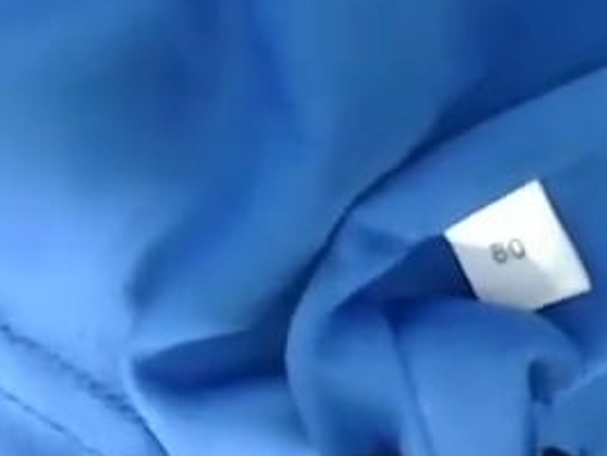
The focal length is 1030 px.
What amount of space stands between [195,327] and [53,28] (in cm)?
3.8

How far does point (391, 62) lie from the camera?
4.76 inches

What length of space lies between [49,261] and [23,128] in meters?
0.017

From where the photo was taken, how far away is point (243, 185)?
0.128 m

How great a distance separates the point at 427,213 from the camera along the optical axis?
12.4 centimetres

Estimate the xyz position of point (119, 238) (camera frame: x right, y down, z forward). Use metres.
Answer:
(-0.022, 0.001, 0.130)

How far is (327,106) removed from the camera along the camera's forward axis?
122 mm

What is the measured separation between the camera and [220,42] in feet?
0.410

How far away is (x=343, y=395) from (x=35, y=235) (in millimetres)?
42

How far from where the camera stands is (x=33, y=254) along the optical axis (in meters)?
0.132

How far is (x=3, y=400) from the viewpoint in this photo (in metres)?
0.141

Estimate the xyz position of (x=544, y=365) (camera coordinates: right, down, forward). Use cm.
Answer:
(3.0, 1.7, 12.6)

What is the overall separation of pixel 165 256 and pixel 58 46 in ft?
0.087

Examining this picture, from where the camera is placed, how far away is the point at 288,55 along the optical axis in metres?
0.122

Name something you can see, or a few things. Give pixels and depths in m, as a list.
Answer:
- small white label [516, 251]: 0.125 m
- blue shirt [427, 42]: 0.121 m
